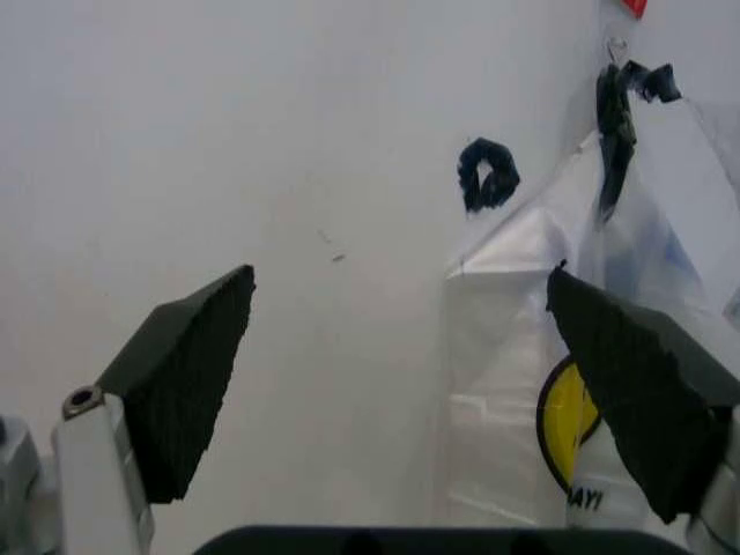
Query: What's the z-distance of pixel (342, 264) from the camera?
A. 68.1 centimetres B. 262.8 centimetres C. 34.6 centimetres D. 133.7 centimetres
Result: C
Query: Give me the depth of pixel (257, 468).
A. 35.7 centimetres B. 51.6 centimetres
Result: A
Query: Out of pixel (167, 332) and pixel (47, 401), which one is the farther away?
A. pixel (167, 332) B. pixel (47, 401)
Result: B
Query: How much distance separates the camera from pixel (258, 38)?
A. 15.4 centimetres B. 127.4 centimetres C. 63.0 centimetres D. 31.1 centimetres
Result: D
